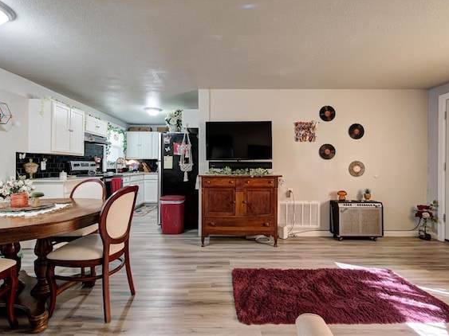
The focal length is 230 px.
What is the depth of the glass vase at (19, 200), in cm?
192.8
